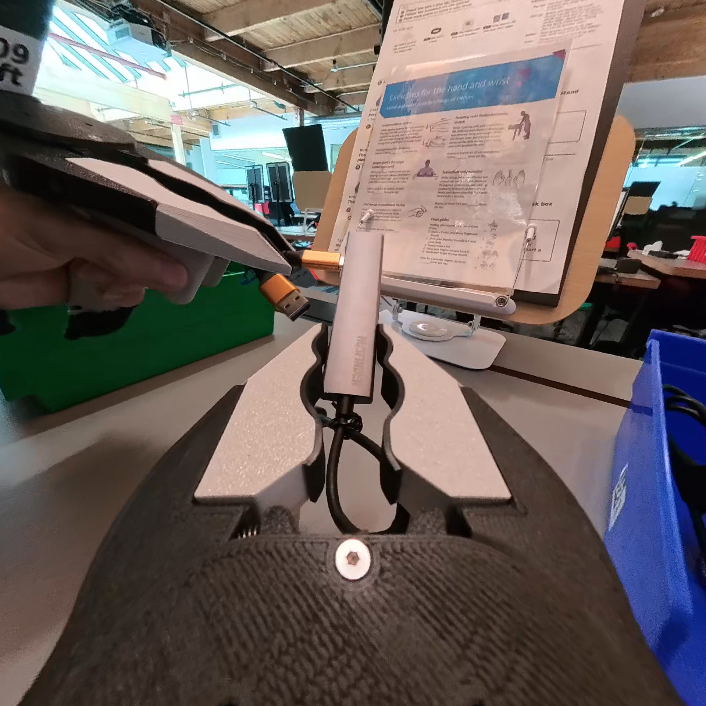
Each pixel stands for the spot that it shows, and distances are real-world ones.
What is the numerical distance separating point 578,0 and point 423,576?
582mm

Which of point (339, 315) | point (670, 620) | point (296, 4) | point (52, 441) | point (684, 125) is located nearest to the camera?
point (670, 620)

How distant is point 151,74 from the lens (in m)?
4.94

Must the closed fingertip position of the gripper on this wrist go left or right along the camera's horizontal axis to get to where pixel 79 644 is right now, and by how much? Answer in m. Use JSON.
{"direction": "left", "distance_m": 0.040}

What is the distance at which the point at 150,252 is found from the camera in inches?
5.92

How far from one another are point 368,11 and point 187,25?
2767 millimetres

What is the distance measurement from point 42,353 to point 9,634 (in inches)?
7.63

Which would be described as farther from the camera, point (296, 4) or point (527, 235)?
point (296, 4)

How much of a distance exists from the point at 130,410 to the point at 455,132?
1.563 feet

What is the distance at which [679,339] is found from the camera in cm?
24.7

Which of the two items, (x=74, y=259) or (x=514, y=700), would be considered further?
(x=74, y=259)

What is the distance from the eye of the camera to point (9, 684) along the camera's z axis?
0.398 ft

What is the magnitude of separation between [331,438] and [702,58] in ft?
25.15

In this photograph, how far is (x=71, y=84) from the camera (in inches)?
174.11

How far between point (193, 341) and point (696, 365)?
487 millimetres

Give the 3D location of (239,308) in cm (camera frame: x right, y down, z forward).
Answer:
(-14.9, -5.9, 38.8)

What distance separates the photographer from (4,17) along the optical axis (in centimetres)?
12.8

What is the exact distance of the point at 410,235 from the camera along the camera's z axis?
1.224 ft

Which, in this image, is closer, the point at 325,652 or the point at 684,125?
the point at 325,652

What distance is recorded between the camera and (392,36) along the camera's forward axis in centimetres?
42.6

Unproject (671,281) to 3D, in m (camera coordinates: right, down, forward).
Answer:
(1.344, -0.303, 1.250)

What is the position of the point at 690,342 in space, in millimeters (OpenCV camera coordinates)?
(277, -9, 243)

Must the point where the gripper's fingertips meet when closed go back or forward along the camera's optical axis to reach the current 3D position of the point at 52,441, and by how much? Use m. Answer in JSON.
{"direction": "forward", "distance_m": 0.086}

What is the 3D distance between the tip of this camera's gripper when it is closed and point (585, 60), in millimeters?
428

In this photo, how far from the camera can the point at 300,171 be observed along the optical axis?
6.204 ft

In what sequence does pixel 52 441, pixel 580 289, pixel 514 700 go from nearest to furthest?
1. pixel 514 700
2. pixel 52 441
3. pixel 580 289

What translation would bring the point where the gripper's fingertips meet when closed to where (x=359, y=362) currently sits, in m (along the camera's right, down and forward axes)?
(0.003, 0.019, -0.027)
